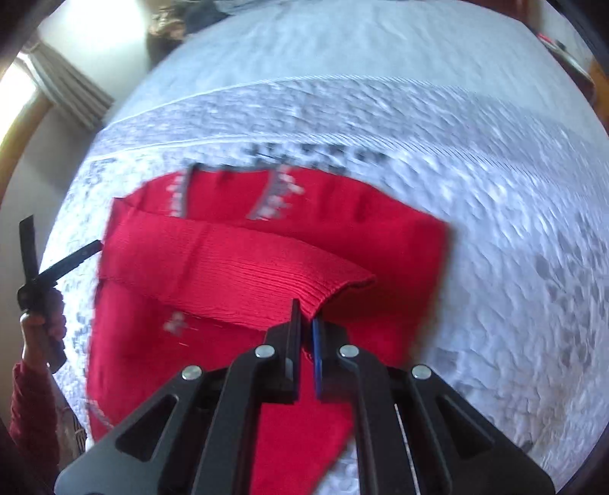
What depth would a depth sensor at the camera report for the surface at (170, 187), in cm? 31.3 centimetres.
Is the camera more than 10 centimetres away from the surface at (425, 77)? Yes.
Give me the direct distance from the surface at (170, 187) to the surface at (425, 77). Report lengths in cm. 45.1 centimetres.
